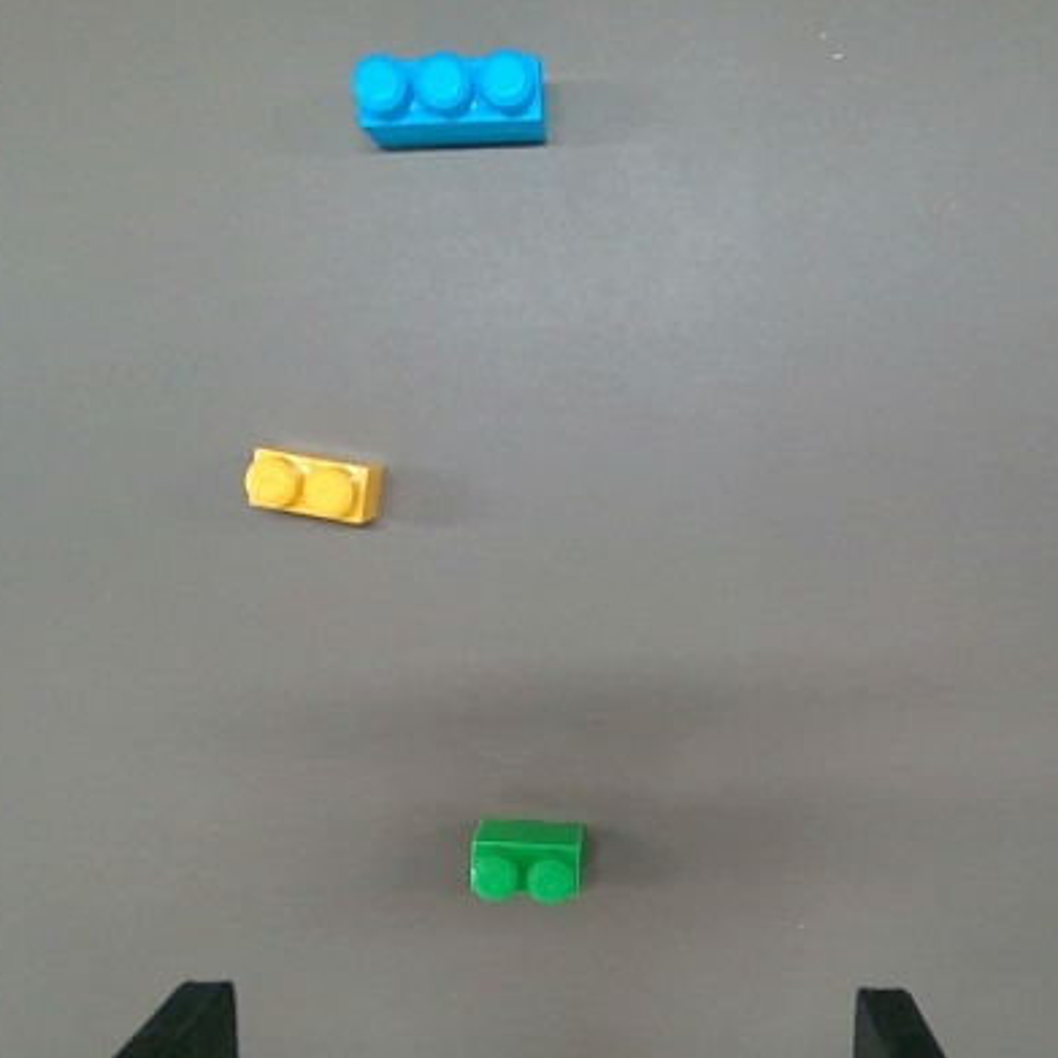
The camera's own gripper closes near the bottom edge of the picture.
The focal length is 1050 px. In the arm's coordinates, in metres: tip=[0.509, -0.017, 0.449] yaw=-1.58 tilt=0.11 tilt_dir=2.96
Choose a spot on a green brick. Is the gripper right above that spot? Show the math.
Green brick: pixel (529, 861)
Where the gripper would land: (614, 568)
Offset right in the picture ≈ -0.051 m
Offset up in the picture ≈ -0.161 m
Picture right, in the arm's axes = (cos(yaw), sin(yaw)) = (cos(-1.58), sin(-1.58)) = (-0.009, -1.000)
Picture up, in the arm's axes = (-sin(yaw), cos(yaw)) = (1.000, -0.009)
Move = offset right · picture right + offset up · picture up = -0.051 · (-0.009, -1.000) + (-0.161) · (1.000, -0.009) = (-0.161, 0.052) m
Target = tip + move = (0.509, -0.017) + (-0.161, 0.052) = (0.348, 0.035) m
Distance to move = √((-0.161)² + 0.052²) = 0.169 m
Lined up (within 0.02 m)? 0.169 ≥ 0.02, so no
